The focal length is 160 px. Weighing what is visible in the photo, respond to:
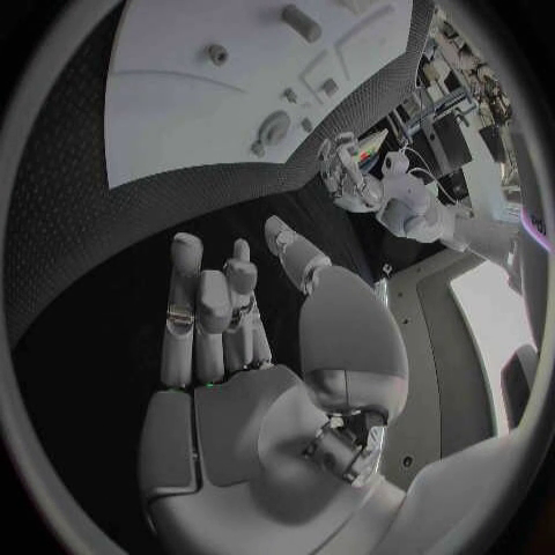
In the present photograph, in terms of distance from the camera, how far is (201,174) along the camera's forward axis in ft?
0.718

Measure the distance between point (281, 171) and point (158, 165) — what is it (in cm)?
37.1

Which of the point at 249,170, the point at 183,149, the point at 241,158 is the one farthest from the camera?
the point at 249,170

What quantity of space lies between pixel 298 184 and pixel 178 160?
24.81 inches

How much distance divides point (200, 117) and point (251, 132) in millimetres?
101

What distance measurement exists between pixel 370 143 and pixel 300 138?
135.6cm

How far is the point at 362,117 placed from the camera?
362 millimetres

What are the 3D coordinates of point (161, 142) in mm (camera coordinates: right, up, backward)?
(-122, 116, -118)

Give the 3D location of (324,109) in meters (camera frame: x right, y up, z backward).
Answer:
(0.108, 0.282, -0.245)

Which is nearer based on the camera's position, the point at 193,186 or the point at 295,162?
the point at 193,186

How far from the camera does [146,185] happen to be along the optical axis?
149mm

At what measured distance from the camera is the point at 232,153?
0.225m

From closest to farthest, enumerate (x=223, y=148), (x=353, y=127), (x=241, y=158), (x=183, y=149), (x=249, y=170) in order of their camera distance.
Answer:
1. (x=183, y=149)
2. (x=223, y=148)
3. (x=241, y=158)
4. (x=249, y=170)
5. (x=353, y=127)

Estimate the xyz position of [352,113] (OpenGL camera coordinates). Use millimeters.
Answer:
(225, 371, -316)

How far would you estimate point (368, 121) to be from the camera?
414 mm

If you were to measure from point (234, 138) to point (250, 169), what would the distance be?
0.120m

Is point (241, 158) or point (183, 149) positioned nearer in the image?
point (183, 149)

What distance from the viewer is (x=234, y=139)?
198 millimetres

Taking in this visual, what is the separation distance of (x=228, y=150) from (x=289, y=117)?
0.401 ft

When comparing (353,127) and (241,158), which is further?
(353,127)

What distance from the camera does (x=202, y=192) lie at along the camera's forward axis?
0.265 meters

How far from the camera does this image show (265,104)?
0.168 m

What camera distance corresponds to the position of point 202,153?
0.180m
